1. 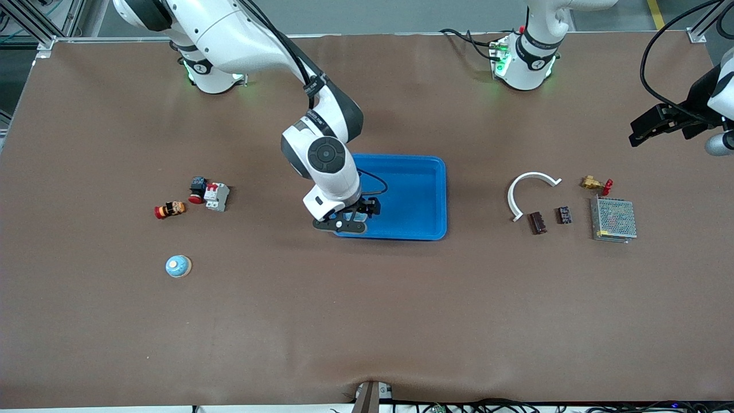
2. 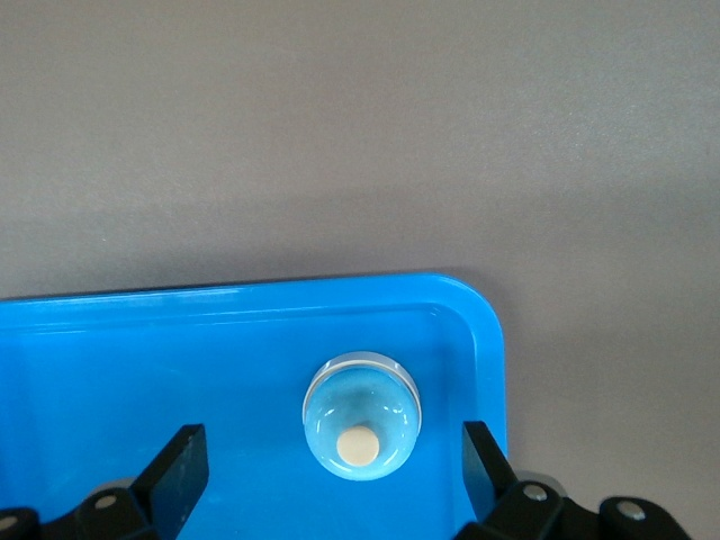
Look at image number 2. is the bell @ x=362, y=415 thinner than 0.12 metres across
yes

